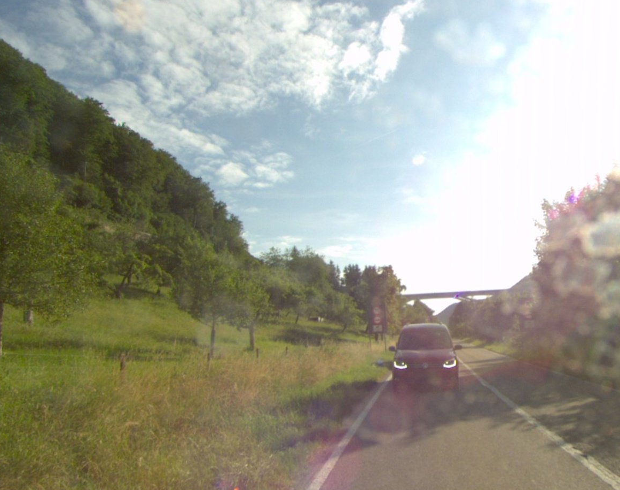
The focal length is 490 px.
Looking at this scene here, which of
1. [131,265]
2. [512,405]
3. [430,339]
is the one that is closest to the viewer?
[512,405]

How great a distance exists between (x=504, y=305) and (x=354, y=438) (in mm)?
44369

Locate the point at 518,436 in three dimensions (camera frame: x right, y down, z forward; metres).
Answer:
(3.21, 2.91, 6.66)

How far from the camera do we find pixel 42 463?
15.3ft

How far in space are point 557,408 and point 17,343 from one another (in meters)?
17.8

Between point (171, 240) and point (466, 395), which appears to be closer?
point (466, 395)

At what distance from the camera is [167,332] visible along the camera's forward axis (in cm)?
3201

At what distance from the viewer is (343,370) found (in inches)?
624

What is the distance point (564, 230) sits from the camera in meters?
19.1

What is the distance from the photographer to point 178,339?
1182 inches

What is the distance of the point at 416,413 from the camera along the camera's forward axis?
911cm

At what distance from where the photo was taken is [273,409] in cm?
962

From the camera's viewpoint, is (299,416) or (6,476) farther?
(299,416)

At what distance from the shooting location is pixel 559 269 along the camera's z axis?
18.6m

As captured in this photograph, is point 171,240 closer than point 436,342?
No

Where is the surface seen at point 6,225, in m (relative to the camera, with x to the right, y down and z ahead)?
(-7.16, -0.29, 13.99)

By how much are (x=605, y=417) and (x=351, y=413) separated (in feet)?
16.1

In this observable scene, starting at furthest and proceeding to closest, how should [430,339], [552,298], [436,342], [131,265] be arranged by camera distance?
[131,265] → [552,298] → [430,339] → [436,342]

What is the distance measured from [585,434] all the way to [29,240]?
517 inches

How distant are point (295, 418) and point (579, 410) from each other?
18.3ft

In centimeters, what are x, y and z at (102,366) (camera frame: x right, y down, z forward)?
(-575, 359, 1504)

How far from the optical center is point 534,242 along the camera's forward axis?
68.0 ft

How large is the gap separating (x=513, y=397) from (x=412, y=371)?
264cm
